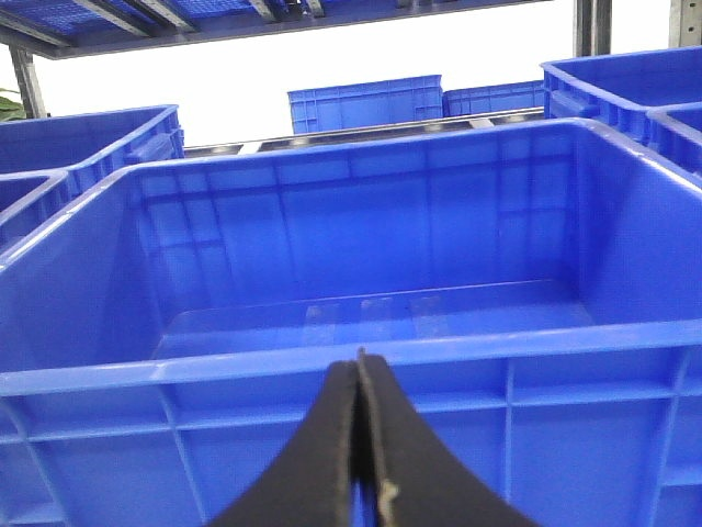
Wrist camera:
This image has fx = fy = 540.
How far away is the blue bin @ x=518, y=264 from the hand's fingertips?
436 mm
